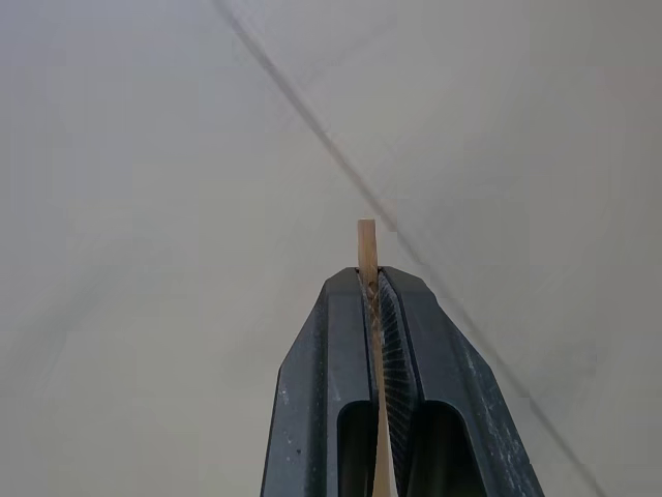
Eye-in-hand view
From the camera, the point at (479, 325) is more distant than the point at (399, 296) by 94 millimeters.
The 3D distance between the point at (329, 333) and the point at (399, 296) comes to 18 millimeters.
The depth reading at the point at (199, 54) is 161 millimeters.
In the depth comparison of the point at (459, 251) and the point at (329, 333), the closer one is the point at (329, 333).
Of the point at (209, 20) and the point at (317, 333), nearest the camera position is the point at (317, 333).
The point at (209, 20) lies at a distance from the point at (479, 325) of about 169 millimeters.
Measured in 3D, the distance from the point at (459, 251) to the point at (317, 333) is 119 millimeters.
